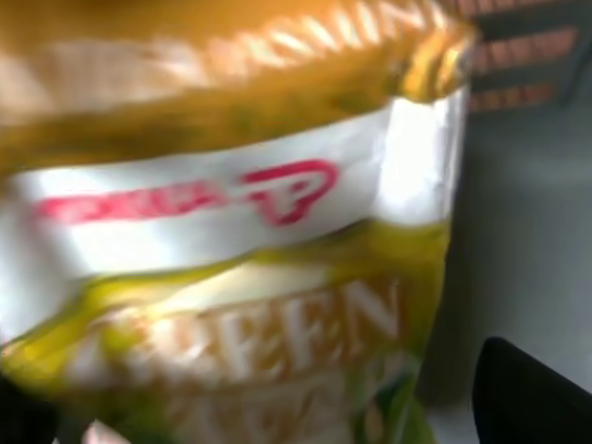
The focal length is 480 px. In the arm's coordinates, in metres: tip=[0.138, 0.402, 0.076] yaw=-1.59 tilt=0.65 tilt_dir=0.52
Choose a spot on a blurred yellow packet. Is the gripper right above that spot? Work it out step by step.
Blurred yellow packet: pixel (187, 197)
Where the gripper would land: (255, 366)
Gap right in the image ≈ 0.014 m (as if seen from straight overhead; perspective puts the point's pixel left of the landing spot)
Gap up in the image ≈ 0.029 m
Image right, in the arm's axes = (cos(yaw), sin(yaw)) = (cos(-1.59), sin(-1.59)) = (-0.019, -1.000)
Image up, in the arm's axes = (-sin(yaw), cos(yaw)) = (1.000, -0.019)
Move = gap right × image right + gap up × image up = 0.014 × (-0.019, -1.000) + 0.029 × (1.000, -0.019) = (0.029, -0.015) m
New position = tip + move = (0.138, 0.402) + (0.029, -0.015) = (0.167, 0.387) m
Length of the move = √(0.029² + (-0.015)²) = 0.033 m
Lined up (within 0.02 m)? 0.033 ≥ 0.02, so no
